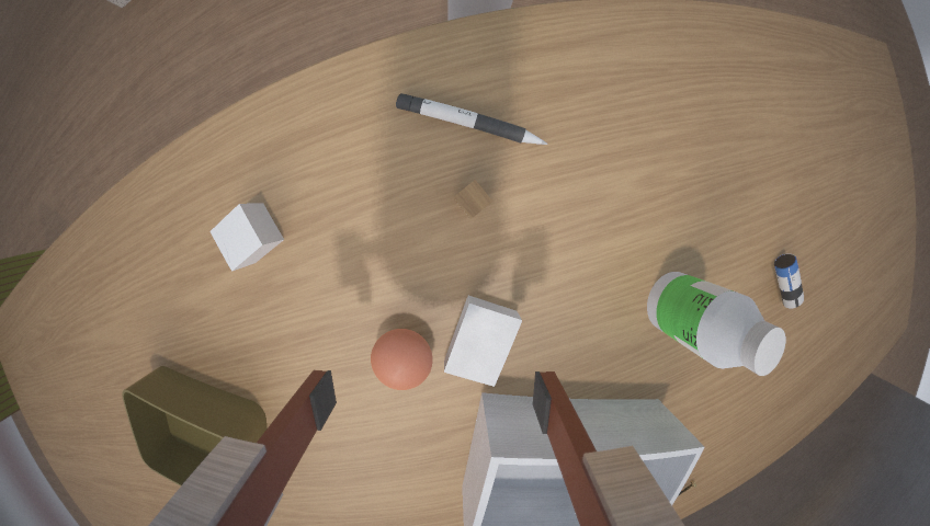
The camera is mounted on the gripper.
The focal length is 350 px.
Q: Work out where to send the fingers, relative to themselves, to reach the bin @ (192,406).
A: 0.216 m left; 0.073 m down; 0.056 m forward
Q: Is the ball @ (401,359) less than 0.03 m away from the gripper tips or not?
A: nope
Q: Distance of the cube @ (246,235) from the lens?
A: approx. 0.203 m
